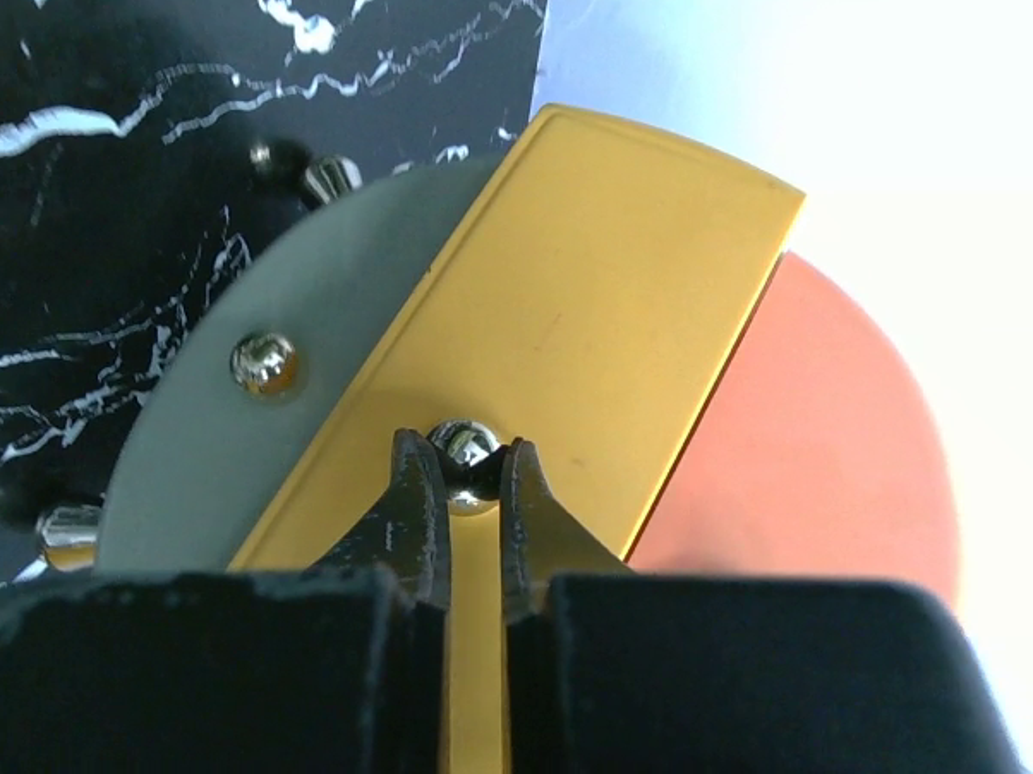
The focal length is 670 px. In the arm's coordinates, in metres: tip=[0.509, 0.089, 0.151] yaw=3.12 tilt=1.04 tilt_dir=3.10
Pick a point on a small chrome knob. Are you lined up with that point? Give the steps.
Small chrome knob: pixel (467, 448)
Where the gripper would land, going straight down: (73, 251)
Gap right in the image: about -0.002 m
Gap up in the image: about 0.004 m
Image right, in the arm's axes = (cos(yaw), sin(yaw)) = (cos(3.12), sin(3.12)) = (-1.000, 0.022)
Image up, in the arm's axes = (-sin(yaw), cos(yaw)) = (-0.022, -1.000)
Move = gap right * image right + gap up * image up = -0.002 * (-1.000, 0.022) + 0.004 * (-0.022, -1.000) = (0.002, -0.004) m
Target = tip + move = (0.509, 0.089) + (0.002, -0.004) = (0.511, 0.085) m
Distance to move = sqrt(0.002^2 + (-0.004)^2) = 0.004 m
Lined up (within 0.02 m)? 0.004 < 0.02, so yes
